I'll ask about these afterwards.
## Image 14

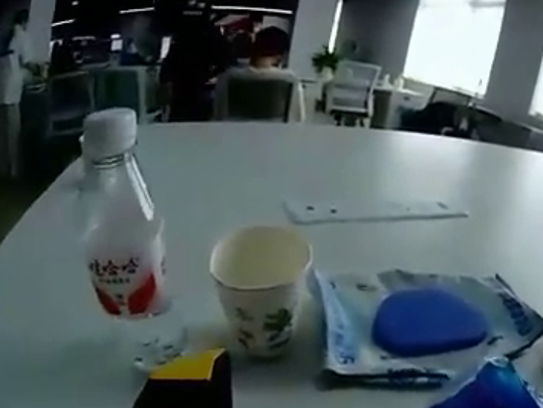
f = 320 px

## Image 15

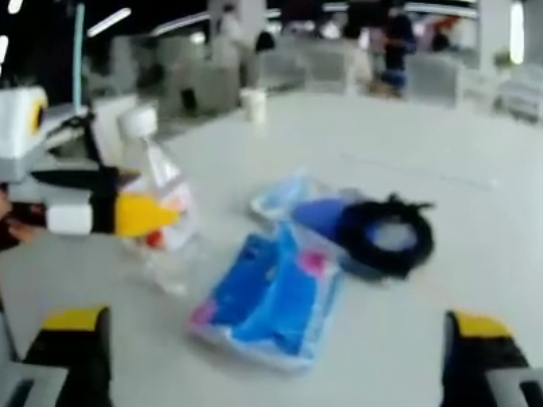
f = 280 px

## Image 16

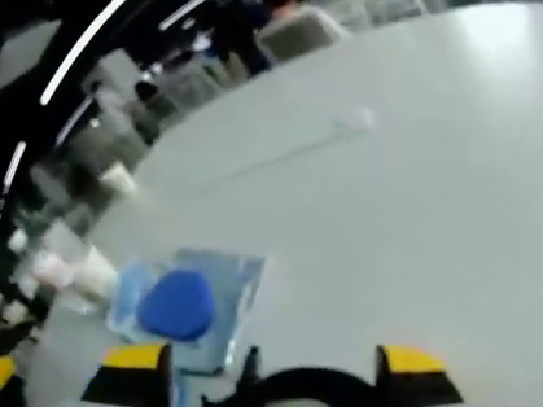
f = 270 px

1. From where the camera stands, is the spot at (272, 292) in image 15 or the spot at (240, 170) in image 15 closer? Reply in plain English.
The spot at (272, 292) in image 15 is closest.
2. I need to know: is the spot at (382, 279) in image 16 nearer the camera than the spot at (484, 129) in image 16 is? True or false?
True.
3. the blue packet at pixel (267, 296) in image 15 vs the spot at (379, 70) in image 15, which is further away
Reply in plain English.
the spot at (379, 70) in image 15
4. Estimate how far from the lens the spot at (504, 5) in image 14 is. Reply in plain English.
The spot at (504, 5) in image 14 sits about 219.1 cm away.
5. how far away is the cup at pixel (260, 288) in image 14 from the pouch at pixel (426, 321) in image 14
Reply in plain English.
Roughly 15.5 cm in a straight line.
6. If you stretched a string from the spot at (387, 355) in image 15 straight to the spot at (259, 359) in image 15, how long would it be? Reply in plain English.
~10.0 cm
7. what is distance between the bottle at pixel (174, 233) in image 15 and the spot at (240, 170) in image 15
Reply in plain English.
I'd say 28.8 cm.
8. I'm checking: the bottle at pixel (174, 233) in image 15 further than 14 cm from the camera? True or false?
True.
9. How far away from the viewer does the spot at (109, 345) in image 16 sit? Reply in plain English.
Approximately 26.9 cm.
